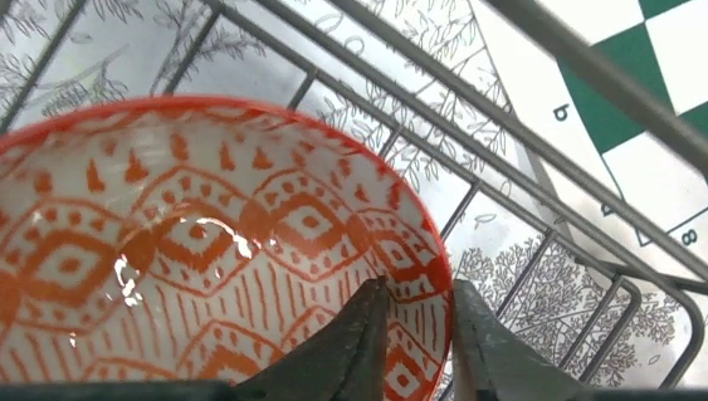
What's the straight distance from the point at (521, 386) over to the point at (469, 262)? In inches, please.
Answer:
Around 4.9in
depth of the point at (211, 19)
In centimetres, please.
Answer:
Around 18.2cm
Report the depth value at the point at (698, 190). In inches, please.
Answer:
Around 7.6in
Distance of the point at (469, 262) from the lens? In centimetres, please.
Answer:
Around 19.5cm
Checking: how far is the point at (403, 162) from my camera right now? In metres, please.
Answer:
Around 0.190m
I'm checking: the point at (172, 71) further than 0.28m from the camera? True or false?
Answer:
False
